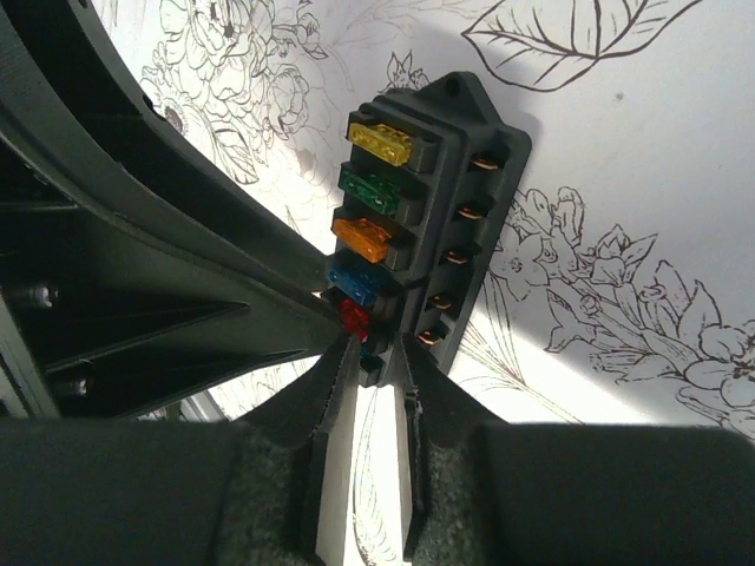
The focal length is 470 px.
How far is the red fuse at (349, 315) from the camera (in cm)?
16.4
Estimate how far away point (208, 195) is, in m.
0.147
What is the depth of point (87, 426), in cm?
3.4
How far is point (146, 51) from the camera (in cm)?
28.1
